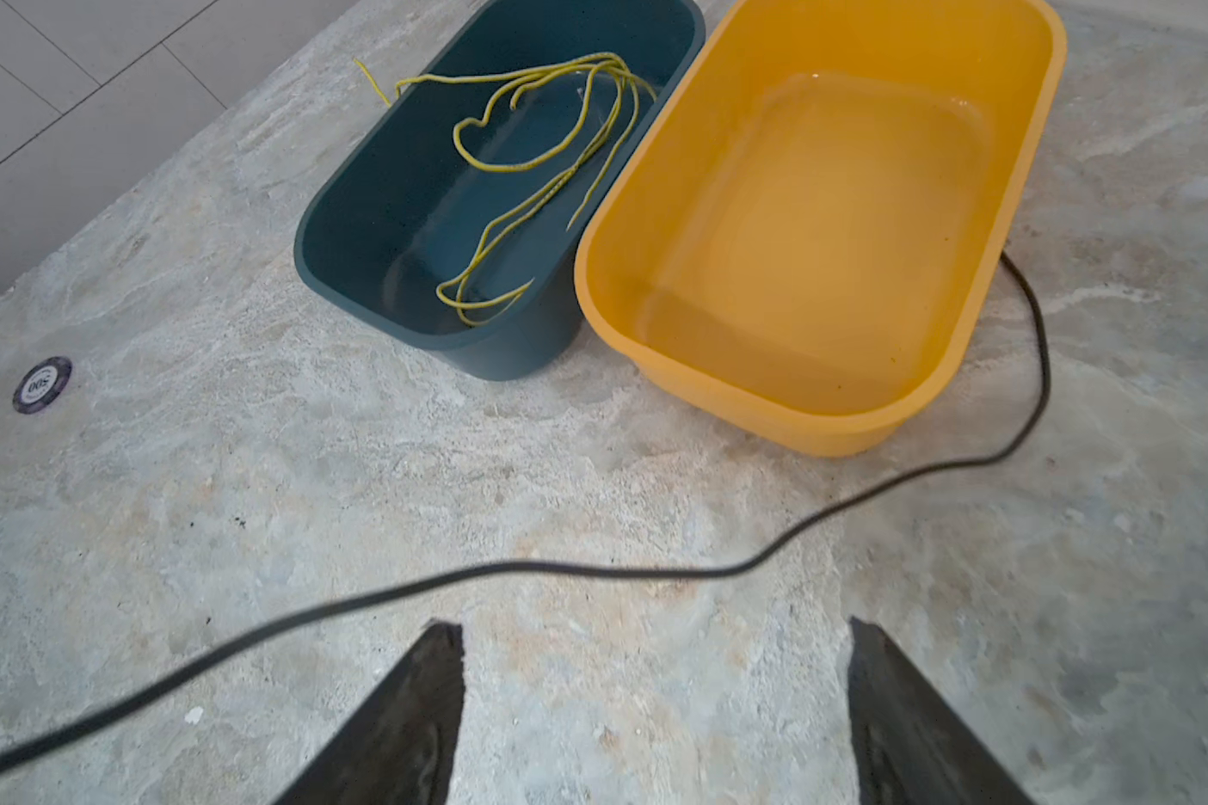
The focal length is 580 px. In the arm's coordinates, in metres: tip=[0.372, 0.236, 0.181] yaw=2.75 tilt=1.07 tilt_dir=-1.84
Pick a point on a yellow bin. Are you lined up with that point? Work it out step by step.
Yellow bin: at (798, 230)
Where the gripper would land if it went straight down: (734, 708)
Offset right in the image ≈ 0.055 m
Offset up in the image ≈ 0.207 m
Image right, in the arm's axes = (cos(yaw), sin(yaw)) = (cos(2.75), sin(2.75)) = (-0.924, 0.382)
Image up, in the arm's axes = (-sin(yaw), cos(yaw)) = (-0.382, -0.924)
Move = offset right * image right + offset up * image up = 0.055 * (-0.924, 0.382) + 0.207 * (-0.382, -0.924) = (-0.130, -0.170) m
New position = tip + move = (0.372, 0.236) + (-0.130, -0.170) = (0.242, 0.066) m
Distance to move = sqrt((-0.130)^2 + (-0.170)^2) = 0.214 m
Lined up (within 0.02 m)? 0.214 >= 0.02, so no
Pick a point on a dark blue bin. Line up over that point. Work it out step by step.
Dark blue bin: at (391, 226)
Where the gripper would land if it went straight down: (734, 708)
Offset right in the image ≈ -0.189 m
Offset up in the image ≈ 0.243 m
Image right, in the arm's axes = (cos(yaw), sin(yaw)) = (cos(2.75), sin(2.75)) = (-0.924, 0.382)
Image up, in the arm's axes = (-sin(yaw), cos(yaw)) = (-0.382, -0.924)
Move = offset right * image right + offset up * image up = -0.189 * (-0.924, 0.382) + 0.243 * (-0.382, -0.924) = (0.082, -0.297) m
New position = tip + move = (0.372, 0.236) + (0.082, -0.297) = (0.454, -0.061) m
Distance to move = sqrt(0.082^2 + (-0.297)^2) = 0.308 m
Lined up to begin with (within 0.02 m)? 0.308 >= 0.02, so no
